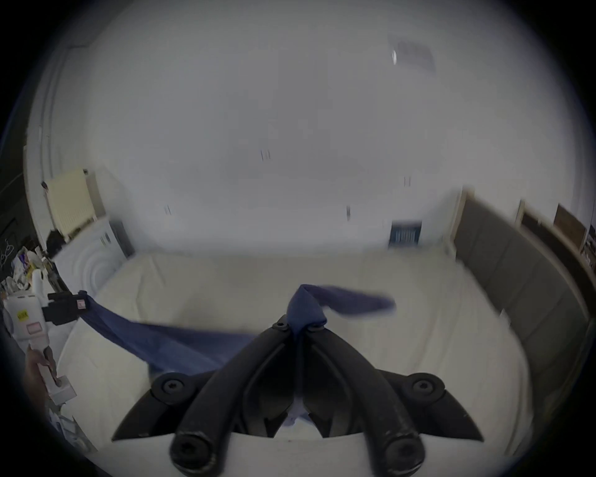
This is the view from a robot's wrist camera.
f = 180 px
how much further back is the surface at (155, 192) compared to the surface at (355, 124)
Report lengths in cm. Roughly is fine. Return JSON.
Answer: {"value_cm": 19}
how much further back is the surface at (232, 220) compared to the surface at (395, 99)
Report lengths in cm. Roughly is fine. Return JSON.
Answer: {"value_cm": 33}
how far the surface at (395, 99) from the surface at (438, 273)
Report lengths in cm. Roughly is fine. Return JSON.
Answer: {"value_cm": 72}
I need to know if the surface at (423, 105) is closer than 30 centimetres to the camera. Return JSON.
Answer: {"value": false}
